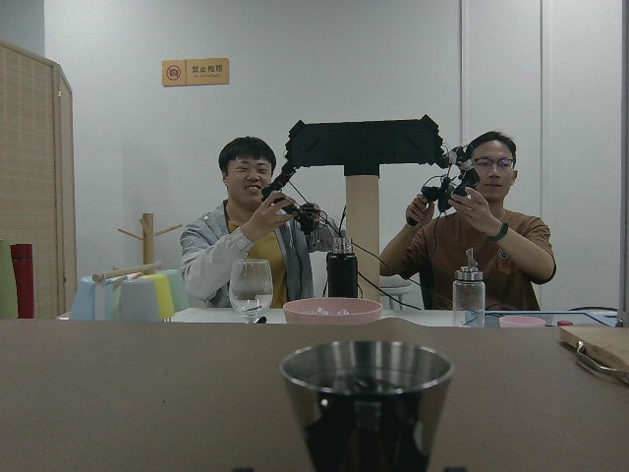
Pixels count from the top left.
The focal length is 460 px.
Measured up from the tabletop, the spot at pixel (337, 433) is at 2.1 inches.
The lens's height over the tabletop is 6.3 inches.
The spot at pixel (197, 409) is 0.0 inches above the tabletop.
